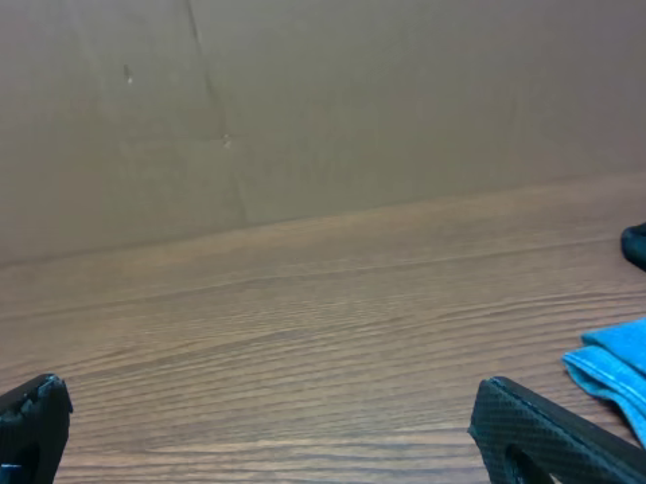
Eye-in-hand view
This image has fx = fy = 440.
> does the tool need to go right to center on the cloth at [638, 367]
Yep
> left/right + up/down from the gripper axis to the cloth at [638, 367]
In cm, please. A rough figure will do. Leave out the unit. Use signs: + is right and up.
(23, -11)
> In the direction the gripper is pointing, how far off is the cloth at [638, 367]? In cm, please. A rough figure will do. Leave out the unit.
14
